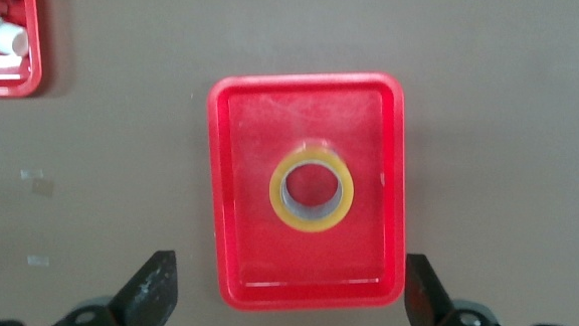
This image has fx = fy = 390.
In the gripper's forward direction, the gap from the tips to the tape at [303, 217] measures 0.35 m.
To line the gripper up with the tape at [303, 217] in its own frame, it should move 0.01 m left and 0.11 m down.
